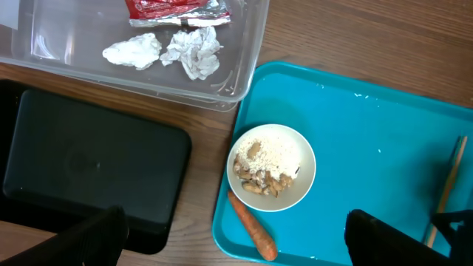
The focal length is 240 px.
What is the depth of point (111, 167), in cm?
35.5
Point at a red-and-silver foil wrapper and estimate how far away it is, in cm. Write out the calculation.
Pixel: (193, 13)
Edges: (130, 13), (230, 13)
Apparent span = 230 - 130 = 100 px
Actual span ≈ 12.4 cm
Distance from the camera = focal length * actual span / apparent span = 240 * 12.4 / 100 = 29.8 cm
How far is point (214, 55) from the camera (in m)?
0.32
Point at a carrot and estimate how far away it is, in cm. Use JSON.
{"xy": [264, 244], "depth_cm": 35.1}
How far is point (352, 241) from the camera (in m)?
0.09
